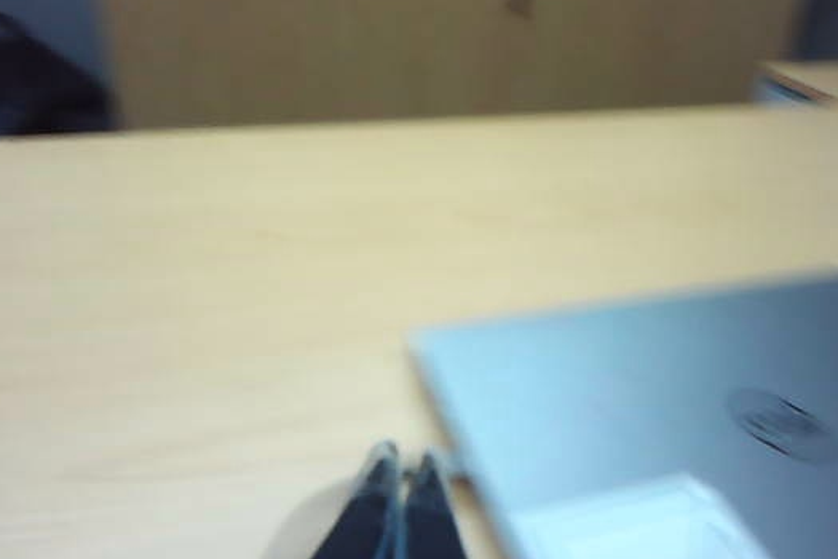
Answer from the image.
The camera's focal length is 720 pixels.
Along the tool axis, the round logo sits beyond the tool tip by 201 mm.
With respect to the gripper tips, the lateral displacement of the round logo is 159 mm right.
